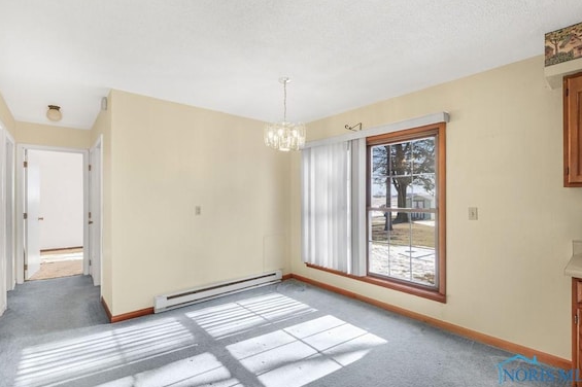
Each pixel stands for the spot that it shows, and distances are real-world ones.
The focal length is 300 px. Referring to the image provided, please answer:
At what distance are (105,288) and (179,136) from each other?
203cm

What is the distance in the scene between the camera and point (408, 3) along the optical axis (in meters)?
1.81

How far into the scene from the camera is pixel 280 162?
4.81 m

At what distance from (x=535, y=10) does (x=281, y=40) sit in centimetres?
163

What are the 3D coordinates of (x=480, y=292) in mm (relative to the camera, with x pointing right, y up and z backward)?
(1748, -916, -2881)

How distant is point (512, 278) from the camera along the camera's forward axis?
2.69 metres

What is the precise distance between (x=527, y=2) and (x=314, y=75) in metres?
1.58

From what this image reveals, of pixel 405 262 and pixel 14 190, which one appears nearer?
pixel 405 262

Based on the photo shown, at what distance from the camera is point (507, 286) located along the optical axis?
2721 millimetres

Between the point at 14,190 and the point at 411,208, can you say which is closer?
the point at 411,208

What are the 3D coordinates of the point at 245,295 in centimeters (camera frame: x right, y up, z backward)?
(-62, -138, -407)

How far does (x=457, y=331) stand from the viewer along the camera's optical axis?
2999 millimetres

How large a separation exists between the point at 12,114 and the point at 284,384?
4918 millimetres

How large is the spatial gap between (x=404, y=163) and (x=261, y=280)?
2.59m

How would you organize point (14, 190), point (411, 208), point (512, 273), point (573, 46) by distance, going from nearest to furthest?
point (573, 46)
point (512, 273)
point (411, 208)
point (14, 190)

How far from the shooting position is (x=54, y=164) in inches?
278

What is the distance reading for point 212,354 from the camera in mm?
2580

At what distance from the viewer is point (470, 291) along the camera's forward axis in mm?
2945

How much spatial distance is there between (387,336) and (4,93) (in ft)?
15.8

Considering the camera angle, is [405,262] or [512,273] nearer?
[512,273]

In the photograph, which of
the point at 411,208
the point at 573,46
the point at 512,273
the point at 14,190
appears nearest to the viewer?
the point at 573,46

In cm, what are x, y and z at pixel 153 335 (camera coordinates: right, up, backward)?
(-135, -138, -291)

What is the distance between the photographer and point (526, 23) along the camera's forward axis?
2.05 meters
